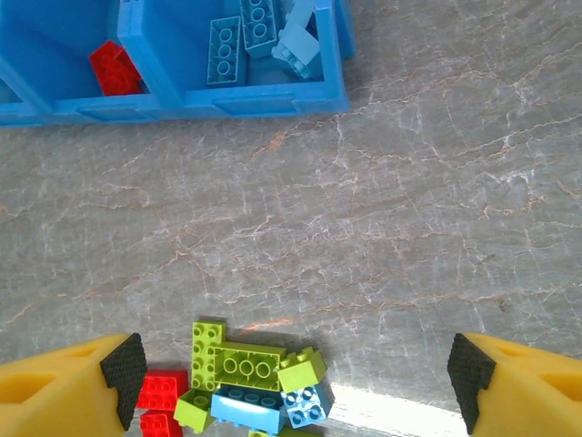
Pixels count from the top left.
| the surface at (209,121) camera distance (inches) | 14.4 |
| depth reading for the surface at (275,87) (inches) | 11.2 |
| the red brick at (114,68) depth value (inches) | 14.8 |
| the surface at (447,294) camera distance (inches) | 11.3 |
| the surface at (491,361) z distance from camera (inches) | 2.9 |
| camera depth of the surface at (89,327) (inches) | 15.5 |
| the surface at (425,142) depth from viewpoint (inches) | 11.8 |
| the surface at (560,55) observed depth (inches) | 10.8 |
